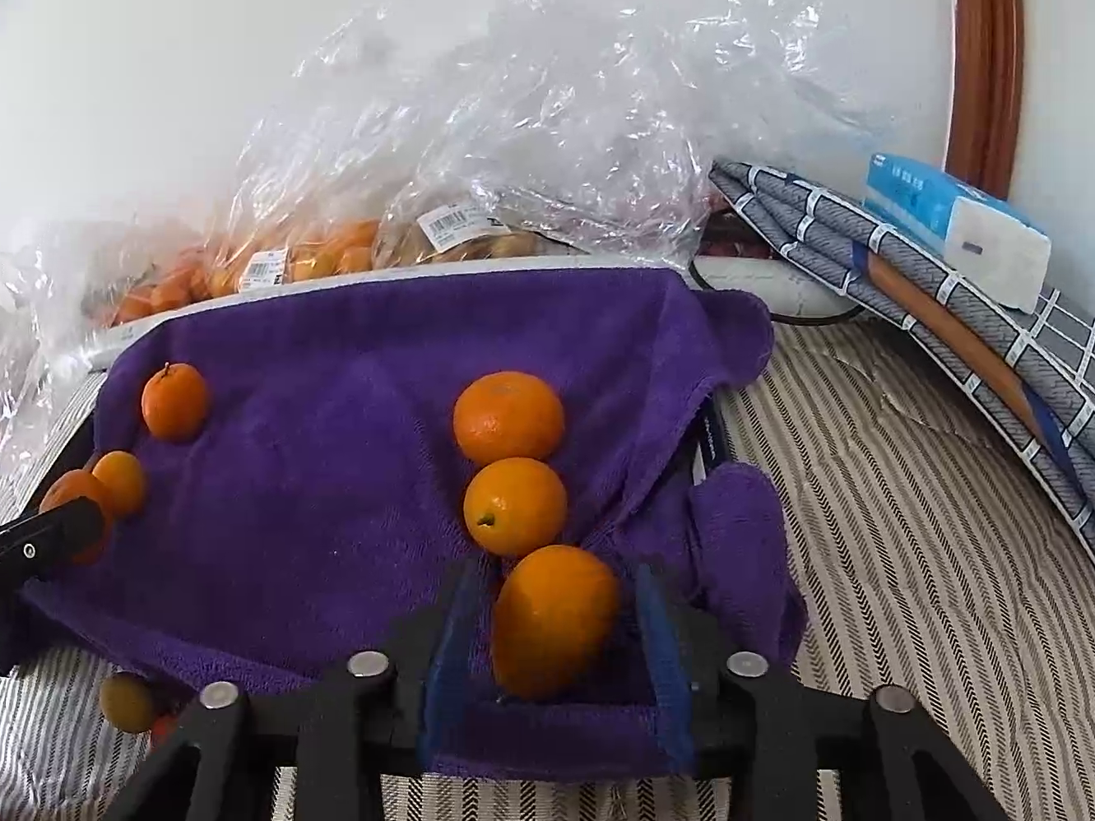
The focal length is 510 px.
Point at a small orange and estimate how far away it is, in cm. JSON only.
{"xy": [551, 619], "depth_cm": 11.3}
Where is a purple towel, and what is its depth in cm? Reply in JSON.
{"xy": [333, 405], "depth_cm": 22.4}
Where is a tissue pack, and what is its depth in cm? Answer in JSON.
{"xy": [958, 225], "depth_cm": 19.9}
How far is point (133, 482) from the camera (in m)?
0.18
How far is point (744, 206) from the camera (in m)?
0.26
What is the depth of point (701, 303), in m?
0.22
